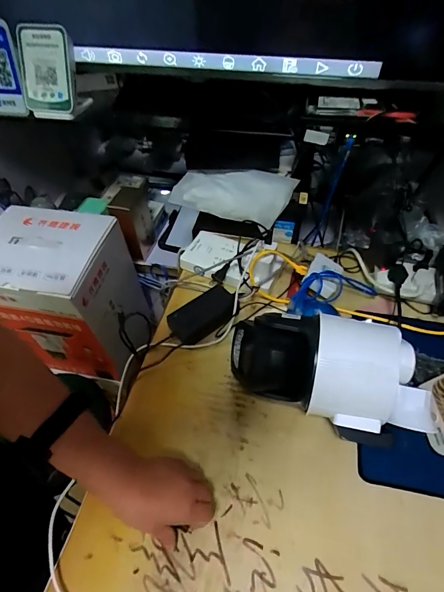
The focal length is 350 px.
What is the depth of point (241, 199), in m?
0.70
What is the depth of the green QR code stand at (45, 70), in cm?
67.7
